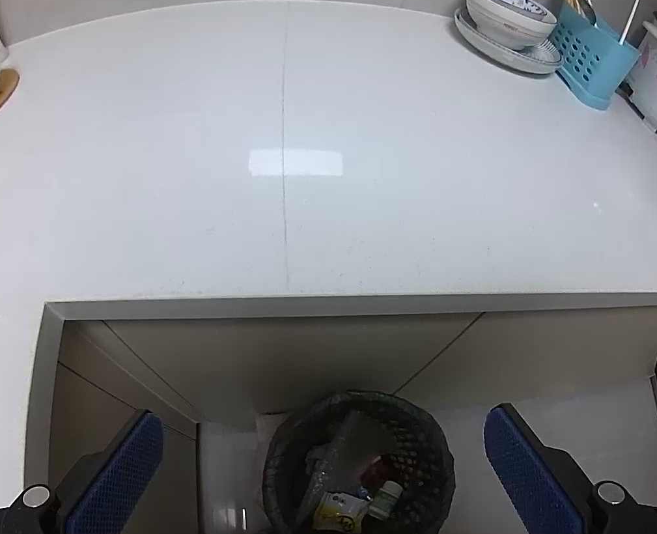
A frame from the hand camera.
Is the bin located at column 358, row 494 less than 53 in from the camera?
Yes
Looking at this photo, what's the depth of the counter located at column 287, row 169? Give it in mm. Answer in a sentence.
The counter located at column 287, row 169 sits 352 mm from the camera.
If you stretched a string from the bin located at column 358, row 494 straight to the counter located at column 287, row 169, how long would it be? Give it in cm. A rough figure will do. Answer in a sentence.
Measured point to point, the bin located at column 358, row 494 and the counter located at column 287, row 169 are 59 cm apart.
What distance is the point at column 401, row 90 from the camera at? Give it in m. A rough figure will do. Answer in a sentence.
From the viewpoint of this photo, the point at column 401, row 90 is 0.44 m away.
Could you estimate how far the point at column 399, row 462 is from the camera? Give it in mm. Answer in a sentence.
The camera sees the point at column 399, row 462 at a depth of 656 mm.
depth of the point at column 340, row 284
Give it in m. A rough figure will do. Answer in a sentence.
From where the picture was taken, the point at column 340, row 284 is about 0.30 m away.
